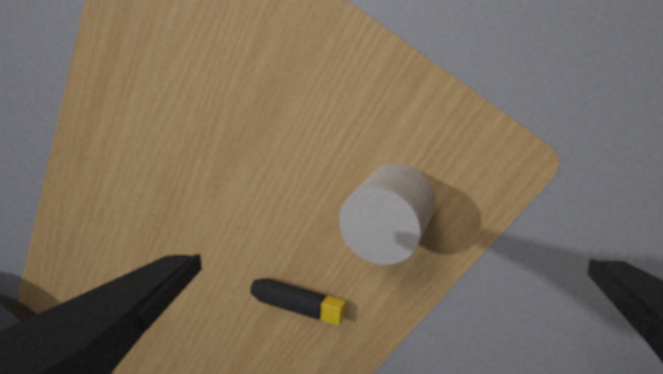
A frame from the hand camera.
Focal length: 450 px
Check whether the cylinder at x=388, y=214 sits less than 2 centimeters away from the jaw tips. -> no
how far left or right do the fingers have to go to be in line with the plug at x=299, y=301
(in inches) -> left by 1.9
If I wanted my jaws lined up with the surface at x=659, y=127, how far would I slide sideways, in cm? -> right by 9.5
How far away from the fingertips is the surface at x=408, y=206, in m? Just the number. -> 0.049
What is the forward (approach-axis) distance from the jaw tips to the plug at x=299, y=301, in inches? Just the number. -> 3.6
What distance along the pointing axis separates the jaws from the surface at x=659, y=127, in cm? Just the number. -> 5.2
